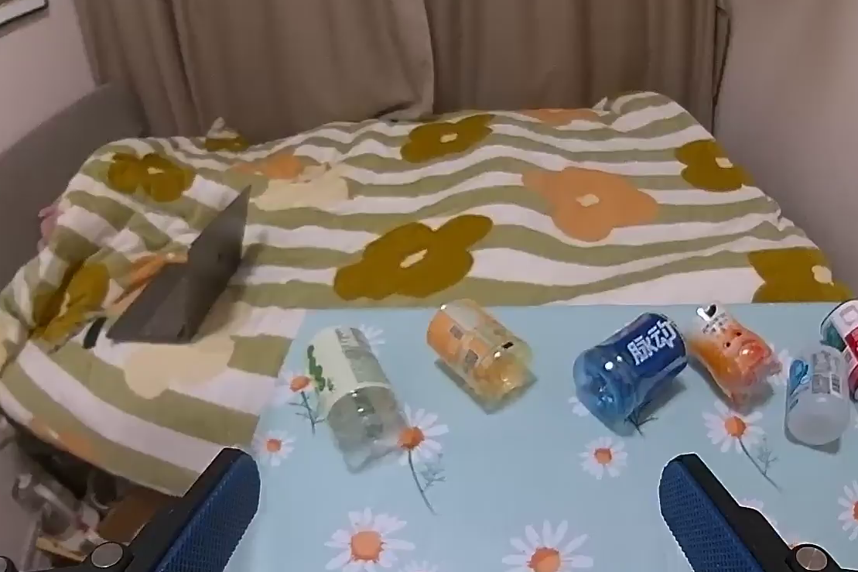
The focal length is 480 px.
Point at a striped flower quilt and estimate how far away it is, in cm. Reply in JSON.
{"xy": [465, 209], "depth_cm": 95.1}
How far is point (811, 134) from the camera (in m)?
0.89
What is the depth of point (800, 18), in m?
0.78
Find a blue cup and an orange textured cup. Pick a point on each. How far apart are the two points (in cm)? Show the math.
Blue cup: pixel (629, 365), depth: about 35.8 cm
Orange textured cup: pixel (731, 352), depth: about 36.7 cm
Offset across the image: about 10.3 cm
Depth offset = 36.7 - 35.8 = 0.9 cm
Straight-line distance = sqrt(offset across the image^2 + depth offset^2) = sqrt(10.3^2 + 0.9^2) = 10.3 cm
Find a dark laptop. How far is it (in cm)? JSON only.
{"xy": [194, 279], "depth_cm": 73.7}
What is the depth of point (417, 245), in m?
0.91
